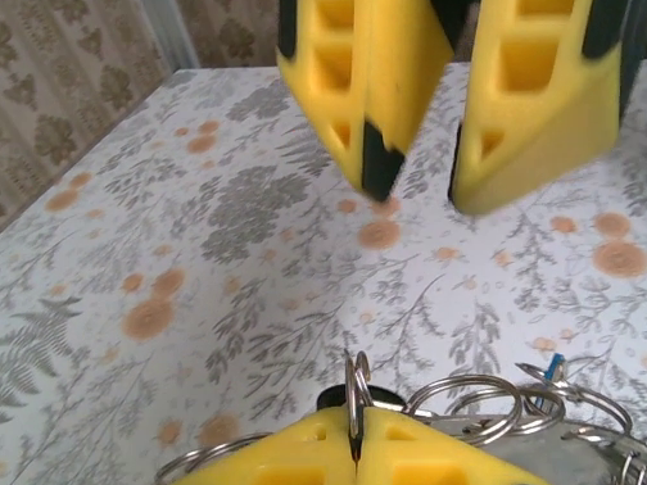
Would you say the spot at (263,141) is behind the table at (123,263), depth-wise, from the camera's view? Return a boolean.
True

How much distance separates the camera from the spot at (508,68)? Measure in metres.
0.099 metres.

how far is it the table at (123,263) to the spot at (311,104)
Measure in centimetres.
44.4 centimetres.

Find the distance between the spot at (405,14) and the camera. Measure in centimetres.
12.0 centimetres.

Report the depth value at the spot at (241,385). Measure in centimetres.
37.7 centimetres.

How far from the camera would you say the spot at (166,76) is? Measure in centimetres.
89.0 centimetres.

